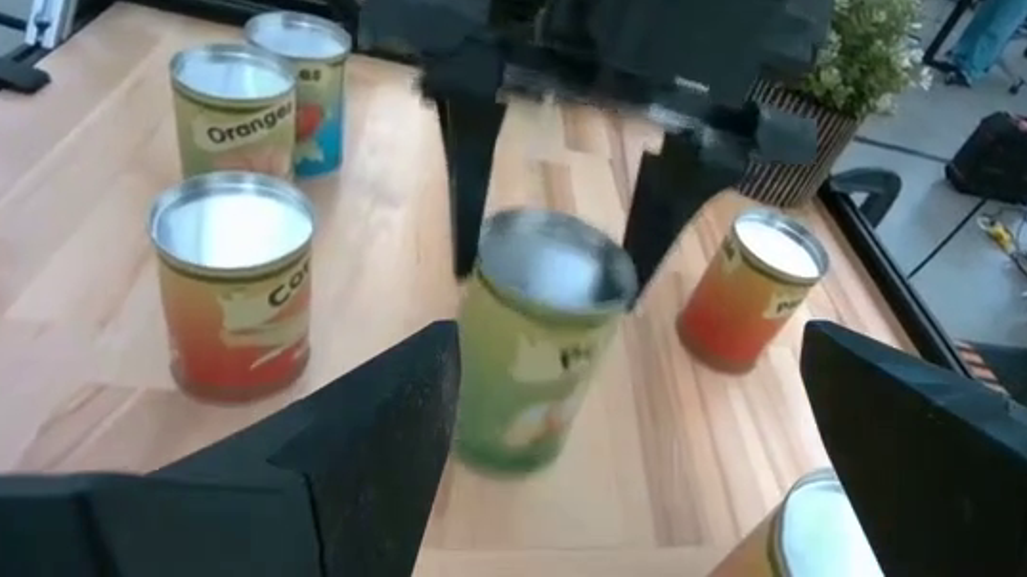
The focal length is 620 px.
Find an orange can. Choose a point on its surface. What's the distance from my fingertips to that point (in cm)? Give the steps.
Where the fingertips would meet: pixel (643, 341), depth ≈ 10.9 cm
Orange can: pixel (767, 268), depth ≈ 38.1 cm
Ahead = object depth - fingertip depth = 38.1 - 10.9 = 27.2 cm
Right of the fingertips ≈ 10.3 cm
Down from the fingertips ≈ 0.1 cm
Total distance = √(ahead² + right² + down²) = √(27.2² + 10.3² + 0.1²) = 29.1 cm
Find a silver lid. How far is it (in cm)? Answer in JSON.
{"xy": [232, 220], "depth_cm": 27.8}
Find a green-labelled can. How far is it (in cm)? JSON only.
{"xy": [551, 291], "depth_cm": 22.9}
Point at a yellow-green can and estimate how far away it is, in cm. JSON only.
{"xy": [232, 81], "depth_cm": 35.7}
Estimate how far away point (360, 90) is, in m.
0.576
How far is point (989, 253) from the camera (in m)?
2.740
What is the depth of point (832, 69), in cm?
53.7
